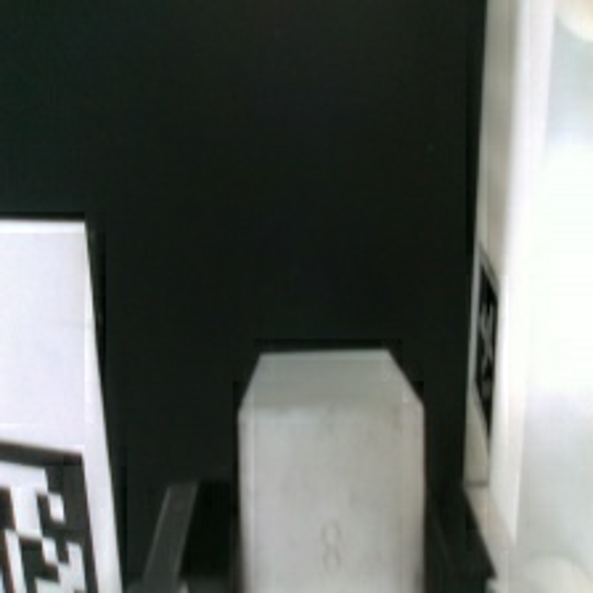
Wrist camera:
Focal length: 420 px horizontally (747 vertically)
Length of the straight line joining the point at (401,332) and the point at (117,324)? Report lengths in centimetres. A rough figure will do. Say it as you would aloud.
ten centimetres
dist the point at (207,239) to the point at (54,326)? Report lengths in centimetres. A rough figure will do. Say it as you would aloud.
six centimetres
What's the camera's distance to the point at (401,332)? Report lengths in centimetres. A rough figure will do. Say it as you would aloud.
thirteen centimetres
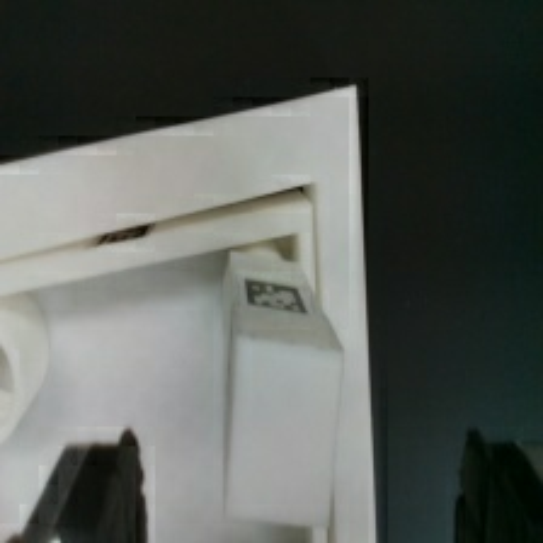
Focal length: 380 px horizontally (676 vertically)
Length of the straight line joining the point at (287,277) and the point at (289,376)? Report lengths in centimetres. A rough figure will do. Say it as you would aloud.
five centimetres
dist the point at (452,439) to the point at (444,333)? Report lengths in centimetres. A rough figure will do. Say it as you would aloud.
four centimetres
What's the camera's distance to the point at (452,439)? Report lengths in centimetres. A rough figure will do. Say it as you would aloud.
twenty-two centimetres
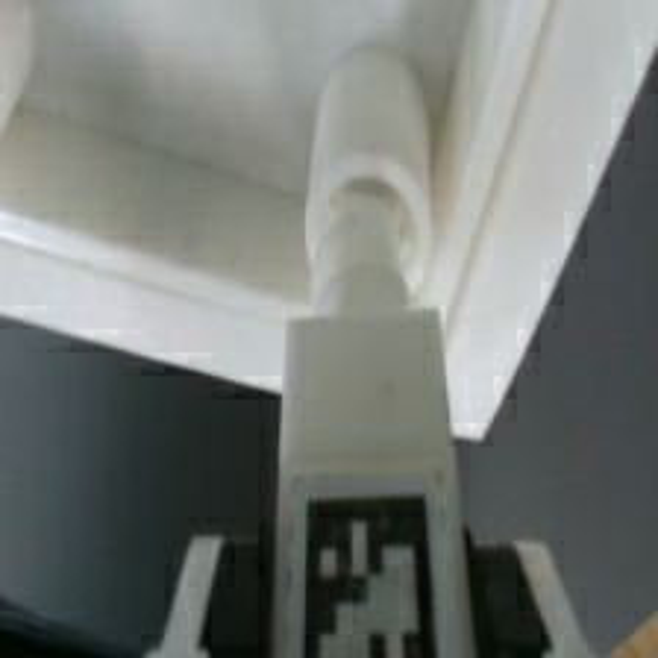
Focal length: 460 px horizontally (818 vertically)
Length of the straight line joining the point at (471,459) and the point at (148,497)? Report lengths in centimetres. A rough figure will do. Say it as you would aloud.
eighteen centimetres
dist the point at (195,86) to the point at (36,318)? Report lengths in centimetres. A rough figure will do. Say it as you would aloud.
seven centimetres
What's the camera's distance to the point at (471,459)? Report lengths in centimetres. A rough figure will do. Say it as you would aloud.
twenty-two centimetres
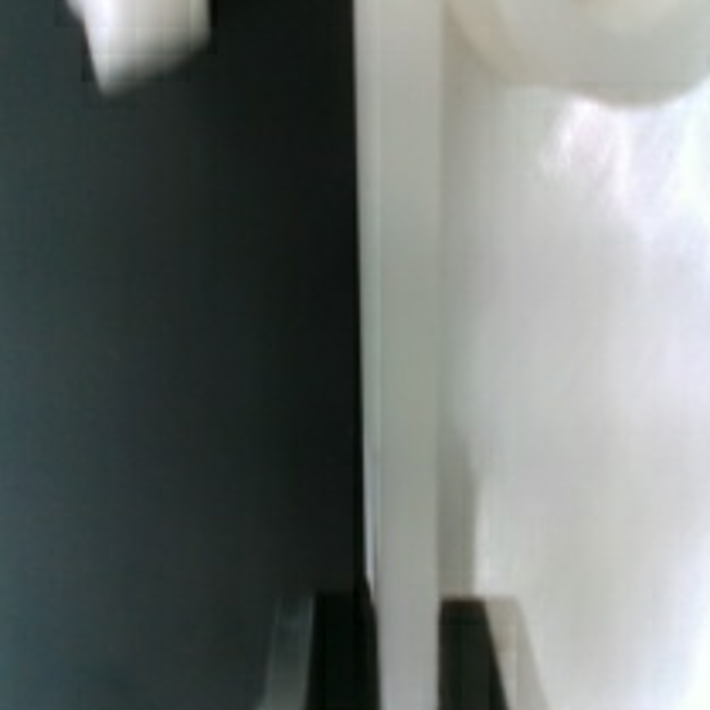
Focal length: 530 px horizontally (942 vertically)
Length of the straight line joining the point at (171,144) and the point at (69,355)? Report lengths in centimetres. A rough figure will do. Say it as you would aloud.
four centimetres
dist the point at (575,419) to the point at (334,151)? Report lengths in centimetres. A rough figure will do. Say it as you would aloud.
seven centimetres
What's the camera's distance to the point at (171,144)? Report lengths in centimetres. A rough figure will do. Say it as you would aloud.
eleven centimetres
